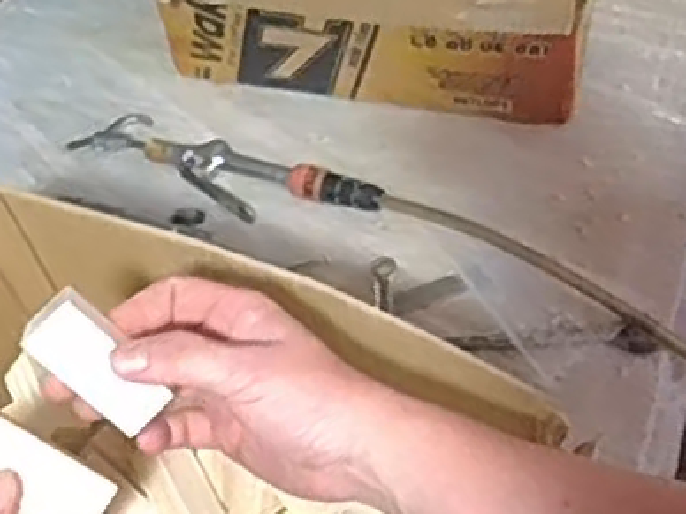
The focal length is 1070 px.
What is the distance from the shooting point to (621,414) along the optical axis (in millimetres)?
724

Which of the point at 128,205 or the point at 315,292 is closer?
the point at 315,292

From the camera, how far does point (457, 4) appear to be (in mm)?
759

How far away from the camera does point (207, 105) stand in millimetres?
920

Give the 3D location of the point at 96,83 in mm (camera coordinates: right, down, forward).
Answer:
(-220, -155, 954)

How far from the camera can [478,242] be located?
2.598 ft

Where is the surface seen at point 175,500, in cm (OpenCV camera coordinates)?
(-9.3, 13.5, 61.7)

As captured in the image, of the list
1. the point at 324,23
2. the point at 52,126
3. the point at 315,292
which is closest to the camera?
the point at 315,292

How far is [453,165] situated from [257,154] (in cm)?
16.6

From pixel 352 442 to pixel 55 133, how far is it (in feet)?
1.888

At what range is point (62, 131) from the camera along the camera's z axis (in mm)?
921

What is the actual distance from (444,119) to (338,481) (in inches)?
18.78

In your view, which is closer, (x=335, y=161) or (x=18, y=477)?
(x=18, y=477)

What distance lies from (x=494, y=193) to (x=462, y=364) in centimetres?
34.3

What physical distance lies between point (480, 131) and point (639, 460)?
295 millimetres

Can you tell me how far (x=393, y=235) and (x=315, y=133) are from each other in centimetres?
12.6

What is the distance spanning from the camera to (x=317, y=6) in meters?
0.803

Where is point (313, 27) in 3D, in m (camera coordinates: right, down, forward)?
(-0.023, -0.180, 0.828)

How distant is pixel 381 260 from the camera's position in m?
0.810

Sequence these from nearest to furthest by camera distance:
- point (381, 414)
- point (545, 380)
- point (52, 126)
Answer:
point (381, 414) < point (545, 380) < point (52, 126)

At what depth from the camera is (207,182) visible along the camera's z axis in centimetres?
86.0

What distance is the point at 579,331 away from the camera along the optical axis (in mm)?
751

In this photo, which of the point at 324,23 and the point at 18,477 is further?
the point at 324,23
